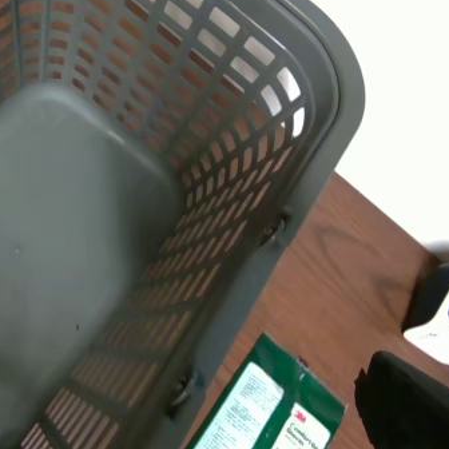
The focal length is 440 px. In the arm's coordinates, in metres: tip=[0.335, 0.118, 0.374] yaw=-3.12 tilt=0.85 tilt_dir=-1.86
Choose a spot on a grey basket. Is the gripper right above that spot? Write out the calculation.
Grey basket: at (329, 100)
Where the gripper would land: (46, 373)
Error right in the image ~ 0.140 m
Error up in the image ~ 0.166 m
Image right, in the arm's axes = (cos(yaw), sin(yaw)) = (cos(-3.12), sin(-3.12)) = (-1.000, -0.022)
Image up, in the arm's axes = (-sin(yaw), cos(yaw)) = (0.022, -1.000)
Move = error right * image right + error up * image up = 0.140 * (-1.000, -0.022) + 0.166 * (0.022, -1.000) = (-0.136, -0.169) m
Target = tip + move = (0.335, 0.118) + (-0.136, -0.169) = (0.199, -0.051) m
Length of the move = sqrt((-0.136)**2 + (-0.169)**2) = 0.217 m
Lined up (within 0.02 m)? 0.217 >= 0.02, so no
